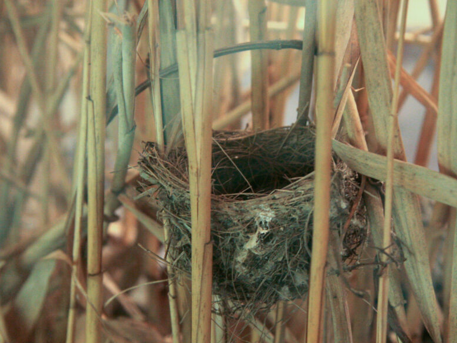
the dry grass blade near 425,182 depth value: 0.28 m
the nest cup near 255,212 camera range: 0.30 m
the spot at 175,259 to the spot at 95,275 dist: 0.05 m
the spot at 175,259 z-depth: 0.32 m
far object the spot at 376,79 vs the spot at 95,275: The spot at 95,275
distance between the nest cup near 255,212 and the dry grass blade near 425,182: 0.08 m
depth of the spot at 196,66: 0.26 m
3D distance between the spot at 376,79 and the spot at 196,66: 0.08 m
